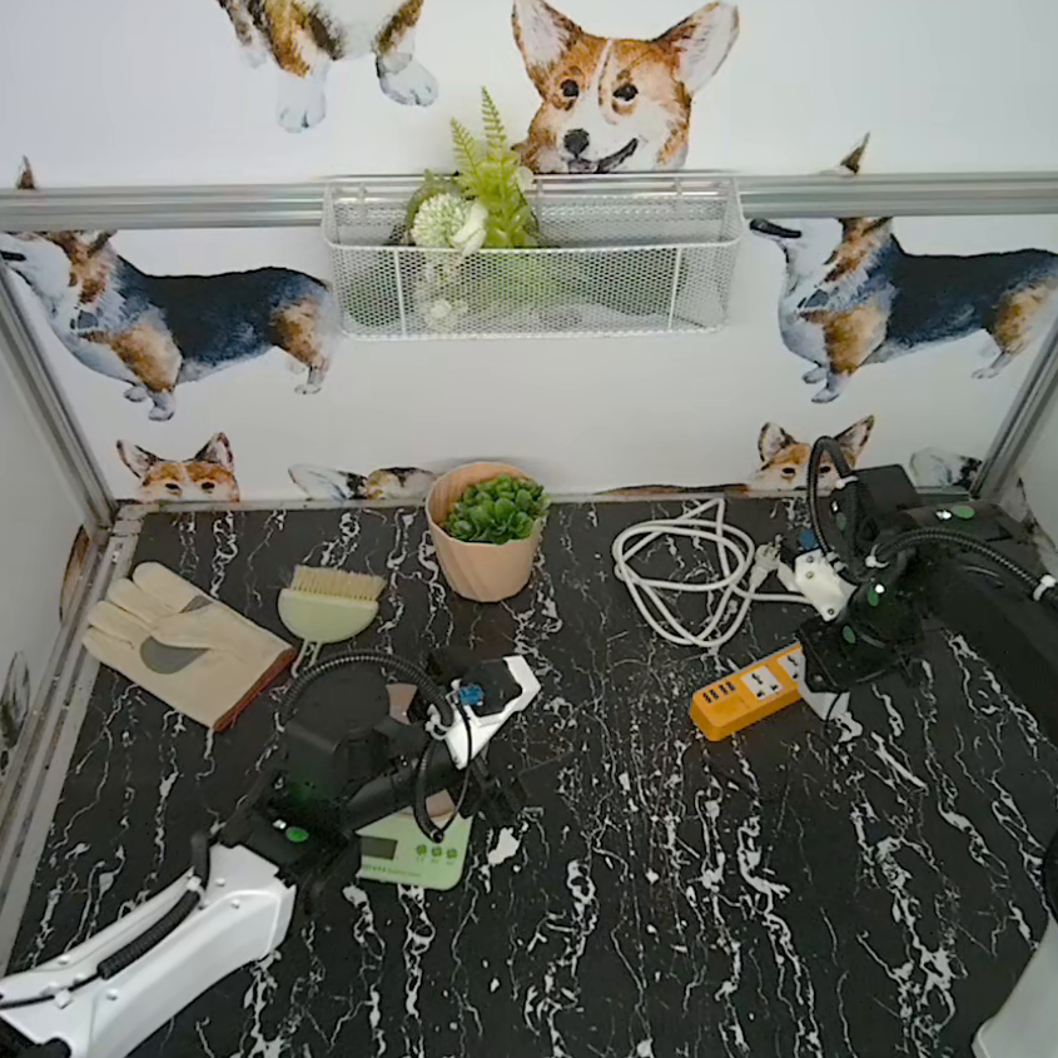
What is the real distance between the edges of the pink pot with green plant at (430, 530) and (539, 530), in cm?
12.3
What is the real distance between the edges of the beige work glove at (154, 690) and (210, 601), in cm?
12.4
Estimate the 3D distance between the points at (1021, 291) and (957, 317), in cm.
7.0
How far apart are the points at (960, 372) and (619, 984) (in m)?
0.82
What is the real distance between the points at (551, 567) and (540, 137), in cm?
49.4
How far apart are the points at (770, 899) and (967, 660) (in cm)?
39.4
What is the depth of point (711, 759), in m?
0.99
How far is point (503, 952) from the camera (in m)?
0.87
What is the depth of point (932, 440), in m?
1.23
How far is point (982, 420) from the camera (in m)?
1.20
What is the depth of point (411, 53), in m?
0.86
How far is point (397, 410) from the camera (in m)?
1.18
